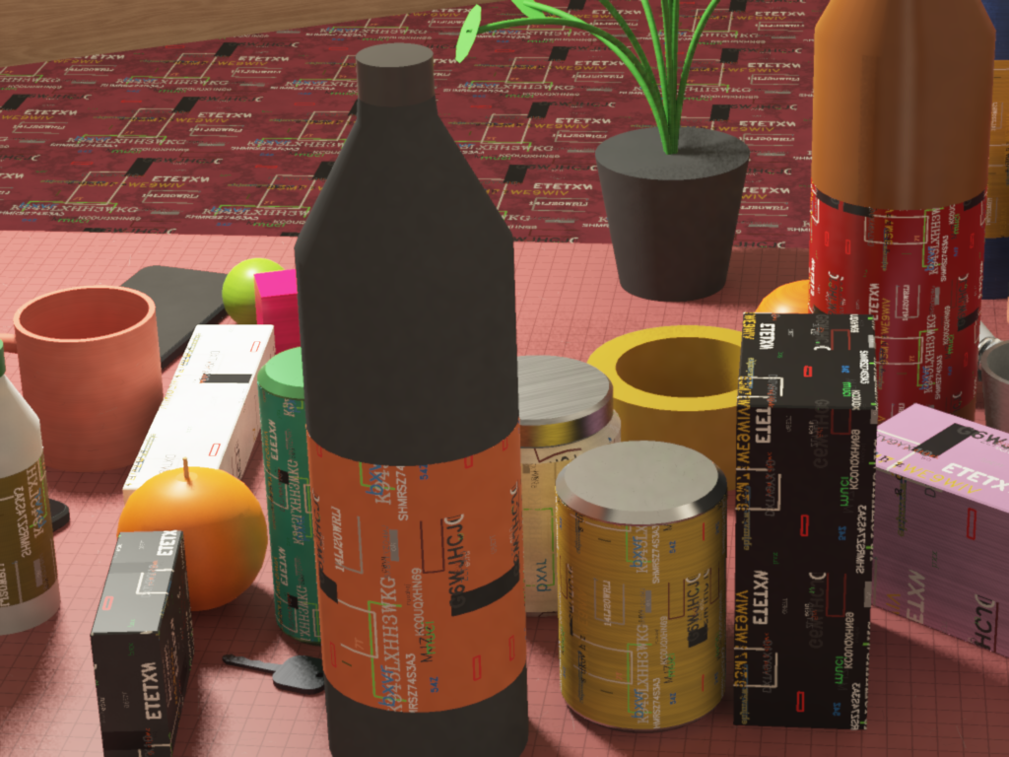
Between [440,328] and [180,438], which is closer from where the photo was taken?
[440,328]

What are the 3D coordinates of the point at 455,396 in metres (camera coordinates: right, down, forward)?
(-0.019, 0.007, 1.002)

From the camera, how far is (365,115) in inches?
38.71

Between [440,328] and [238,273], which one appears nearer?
[440,328]

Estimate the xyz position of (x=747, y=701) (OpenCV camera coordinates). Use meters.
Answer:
(0.106, 0.141, 1.108)

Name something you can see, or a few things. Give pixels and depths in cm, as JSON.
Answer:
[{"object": "bottle", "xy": [413, 434], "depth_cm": 100.4}, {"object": "key", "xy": [288, 673], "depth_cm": 115.9}]

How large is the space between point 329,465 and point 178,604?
0.490ft

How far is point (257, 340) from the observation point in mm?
1417

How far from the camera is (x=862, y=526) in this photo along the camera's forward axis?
106.5 cm

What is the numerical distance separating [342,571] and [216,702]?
137mm

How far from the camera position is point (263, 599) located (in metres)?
1.227

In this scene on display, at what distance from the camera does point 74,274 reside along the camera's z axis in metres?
1.604

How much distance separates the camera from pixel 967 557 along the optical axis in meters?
1.154

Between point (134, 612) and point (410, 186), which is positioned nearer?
point (410, 186)

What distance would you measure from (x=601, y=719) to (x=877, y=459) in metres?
0.184

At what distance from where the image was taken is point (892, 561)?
3.892ft

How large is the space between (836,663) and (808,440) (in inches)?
4.26

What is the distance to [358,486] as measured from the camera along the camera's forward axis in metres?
1.019
